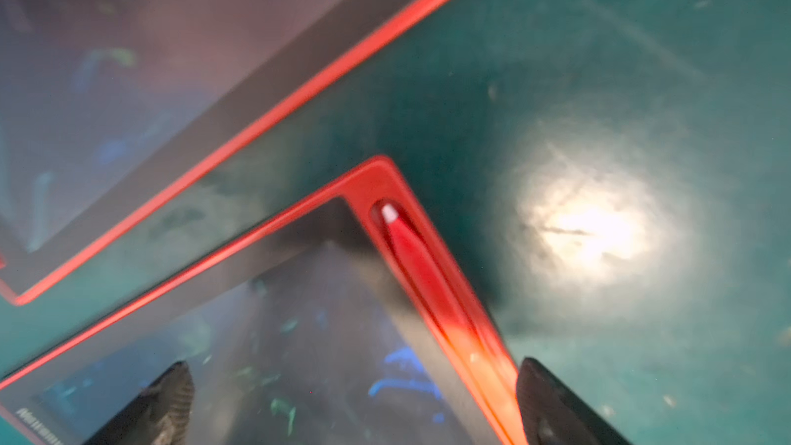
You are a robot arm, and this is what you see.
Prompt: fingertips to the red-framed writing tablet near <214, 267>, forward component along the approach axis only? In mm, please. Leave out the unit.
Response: 22

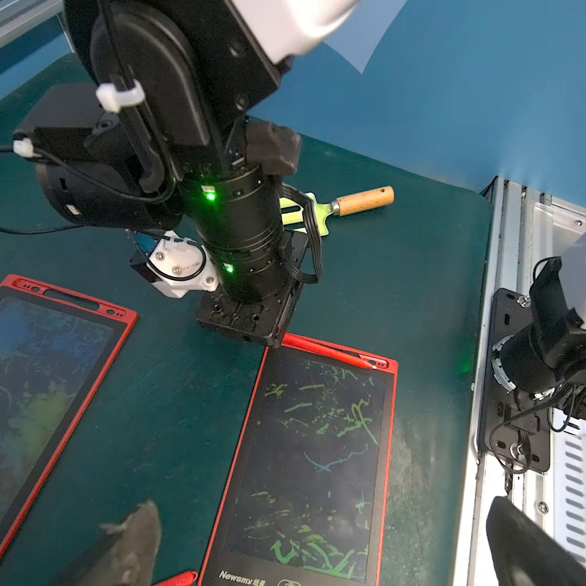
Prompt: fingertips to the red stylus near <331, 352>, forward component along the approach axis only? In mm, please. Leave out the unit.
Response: 237

